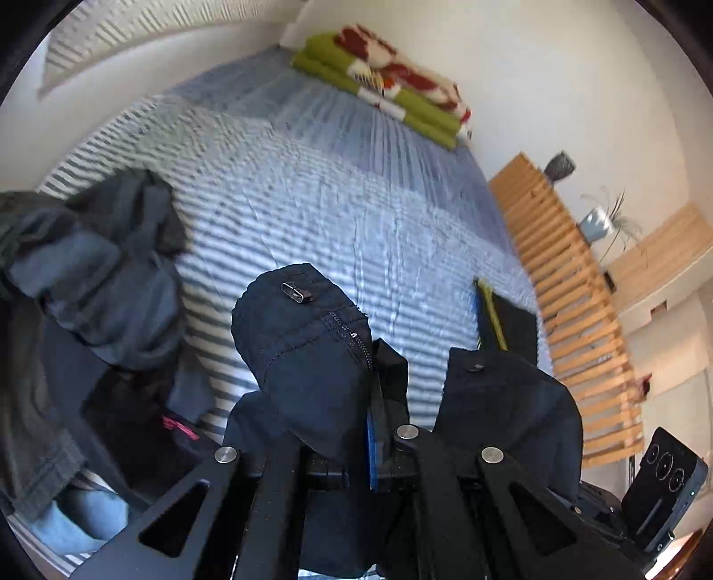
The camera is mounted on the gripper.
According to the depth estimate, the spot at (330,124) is 0.717 meters from the camera.
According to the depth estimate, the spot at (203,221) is 0.361 meters from the camera.
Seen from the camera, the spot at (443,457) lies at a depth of 0.062 meters.
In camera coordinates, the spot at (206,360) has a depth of 0.288 meters.
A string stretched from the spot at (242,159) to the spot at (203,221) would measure 0.182 meters.
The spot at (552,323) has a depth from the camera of 0.778 meters.
